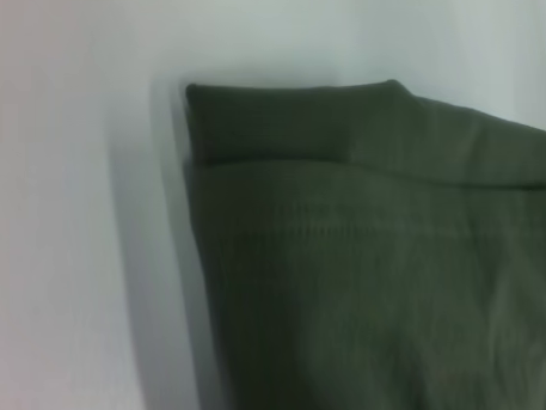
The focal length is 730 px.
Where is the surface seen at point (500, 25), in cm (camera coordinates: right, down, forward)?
(13.2, -10.5, 42.6)

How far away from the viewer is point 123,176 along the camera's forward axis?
0.234 meters

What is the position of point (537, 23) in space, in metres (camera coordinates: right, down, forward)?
(0.174, -0.120, 0.482)

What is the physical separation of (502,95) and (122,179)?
0.846 feet

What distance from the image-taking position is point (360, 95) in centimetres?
28.0

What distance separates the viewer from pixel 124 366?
0.745 feet

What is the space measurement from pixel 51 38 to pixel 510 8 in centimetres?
31.4

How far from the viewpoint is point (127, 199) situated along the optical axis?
9.23 inches

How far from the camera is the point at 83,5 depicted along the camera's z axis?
231mm

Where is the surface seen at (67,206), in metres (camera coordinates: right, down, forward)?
(-0.061, 0.000, 0.219)

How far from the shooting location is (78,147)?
0.224 meters

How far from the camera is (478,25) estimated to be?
401mm

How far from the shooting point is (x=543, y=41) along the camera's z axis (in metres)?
0.486

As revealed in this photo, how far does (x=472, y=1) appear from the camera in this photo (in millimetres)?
400
